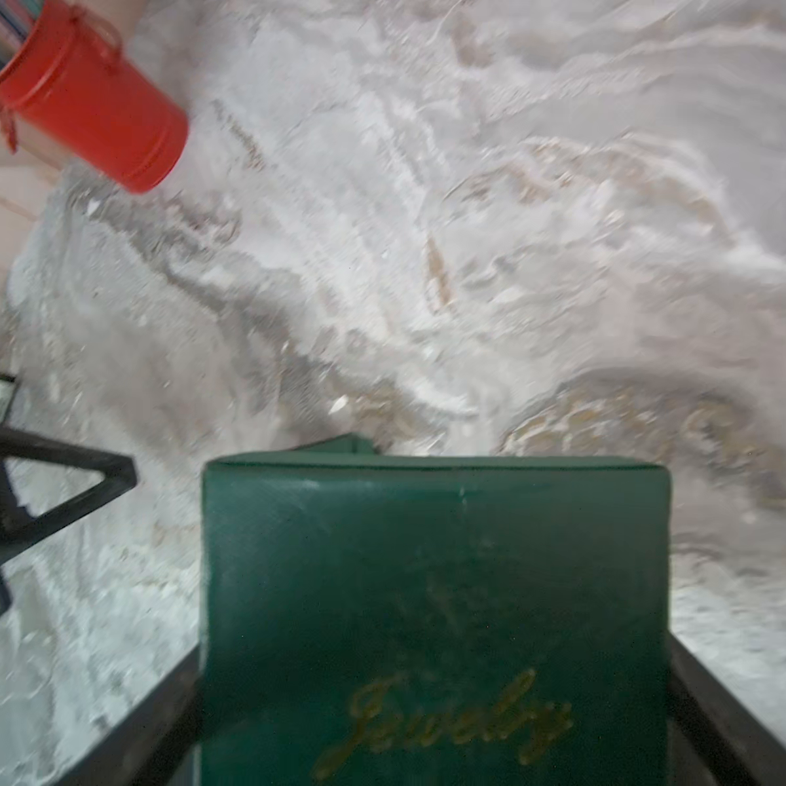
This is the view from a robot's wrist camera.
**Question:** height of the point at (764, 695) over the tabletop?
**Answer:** approximately 0.000 m

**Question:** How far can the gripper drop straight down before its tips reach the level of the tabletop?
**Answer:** approximately 0.120 m

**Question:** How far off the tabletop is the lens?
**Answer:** approximately 0.219 m

